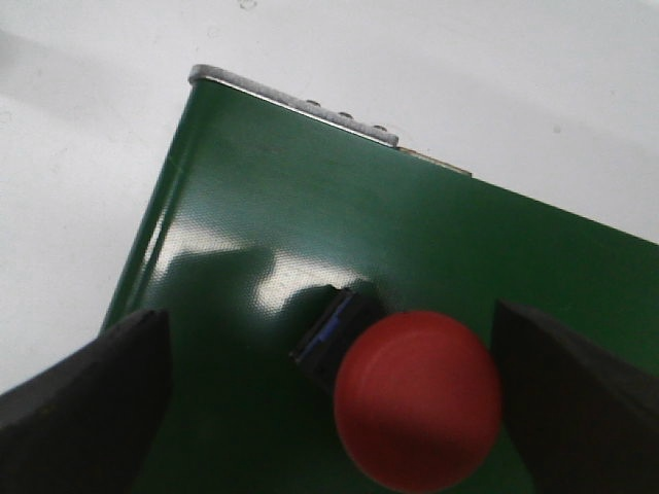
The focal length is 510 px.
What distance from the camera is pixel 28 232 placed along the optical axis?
23.5 centimetres

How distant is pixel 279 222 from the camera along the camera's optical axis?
18.5 cm

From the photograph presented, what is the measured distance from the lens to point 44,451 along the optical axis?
66 millimetres

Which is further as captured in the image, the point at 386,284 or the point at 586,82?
the point at 586,82

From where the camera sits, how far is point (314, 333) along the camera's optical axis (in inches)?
6.77

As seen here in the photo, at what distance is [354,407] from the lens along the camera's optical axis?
0.350 ft

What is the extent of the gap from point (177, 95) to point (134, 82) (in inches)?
0.81

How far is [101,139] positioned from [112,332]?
0.17 m

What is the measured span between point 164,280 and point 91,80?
0.414ft

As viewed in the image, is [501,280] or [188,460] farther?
[501,280]

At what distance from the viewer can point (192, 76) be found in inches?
7.52

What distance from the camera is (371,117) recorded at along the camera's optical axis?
272 millimetres

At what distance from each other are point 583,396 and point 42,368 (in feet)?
0.75

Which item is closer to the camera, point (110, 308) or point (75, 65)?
point (110, 308)

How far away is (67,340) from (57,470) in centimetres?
18.6

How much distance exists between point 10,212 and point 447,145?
218 millimetres

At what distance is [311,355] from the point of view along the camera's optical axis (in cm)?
16.4

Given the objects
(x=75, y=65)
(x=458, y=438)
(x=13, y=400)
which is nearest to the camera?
(x=13, y=400)

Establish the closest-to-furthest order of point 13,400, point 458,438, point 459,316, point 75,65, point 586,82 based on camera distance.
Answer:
point 13,400, point 458,438, point 459,316, point 75,65, point 586,82

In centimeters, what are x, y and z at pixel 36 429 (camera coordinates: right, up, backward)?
(-3.7, -2.6, -6.5)

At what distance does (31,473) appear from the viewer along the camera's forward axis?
0.06m

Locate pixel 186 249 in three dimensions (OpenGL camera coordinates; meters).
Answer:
(-0.050, -0.008, -0.178)

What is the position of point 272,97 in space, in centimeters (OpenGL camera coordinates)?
(-2.1, 4.8, -18.8)
